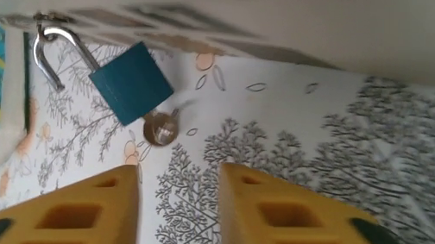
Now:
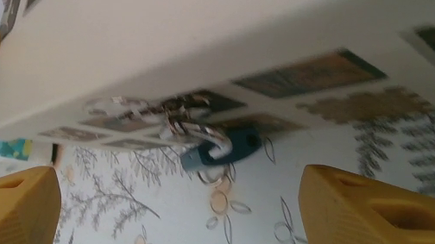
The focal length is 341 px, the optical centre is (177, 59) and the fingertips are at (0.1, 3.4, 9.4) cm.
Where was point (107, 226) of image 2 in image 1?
[93, 154]
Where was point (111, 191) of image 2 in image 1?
[92, 120]
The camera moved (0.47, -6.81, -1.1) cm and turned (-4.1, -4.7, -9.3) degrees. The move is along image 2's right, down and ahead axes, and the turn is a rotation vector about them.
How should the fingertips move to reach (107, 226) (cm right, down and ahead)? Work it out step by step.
Match in image 1: (93, 154)
Lens distortion: small
Corrected for the turn = (93, 154) rotated by (4.1, 4.7, 9.3) degrees = (111, 115)
Shift in y = 115 - 226 = -111 px
Pixels from centre = 115 - 59 = 56 px
Depth = (focal length × move down - pixels from centre × move ahead) / shift = (341 × (-6.81) - 56 × (-1.1)) / (-111) = (-2322.21 - (-61.6)) / (-111) = -2260.61 / (-111) = 20.4 cm
Right of the camera = (x - centre x) × depth / focal length = (107 - 177) × 20.4 / 341 = -4.2 cm
Down from the camera = (y - centre y) × depth / focal length = (226 - 59) × 20.4 / 341 = 10.0 cm
Offset = (right, down, depth) - fingertips = (-4.2, 10.0, 20.4) - (0.1, 3.4, 9.4) = (-4.3, 6.6, 11.0) cm
Between the fingers? no
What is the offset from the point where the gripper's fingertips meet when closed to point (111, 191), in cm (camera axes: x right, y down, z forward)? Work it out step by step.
Match in image 1: (92, 120)
Lens distortion: small
Corrected for the turn = (92, 120) rotated by (4.1, 4.7, 9.3) degrees = (115, 82)
Shift in y = 82 - 191 = -109 px
Pixels from centre = 82 - 59 = 23 px
Depth = (focal length × move down - pixels from centre × move ahead) / shift = (341 × (-6.81) - 23 × (-1.1)) / (-109) = (-2322.21 - (-25.3)) / (-109) = -2296.91 / (-109) = 21.1 cm
Right of the camera = (x - centre x) × depth / focal length = (111 - 177) × 21.1 / 341 = -4.1 cm
Down from the camera = (y - centre y) × depth / focal length = (191 - 59) × 21.1 / 341 = 8.2 cm
Offset = (right, down, depth) - fingertips = (-4.1, 8.2, 21.1) - (0.1, 3.4, 9.4) = (-4.2, 4.8, 11.7) cm
Between the fingers? no
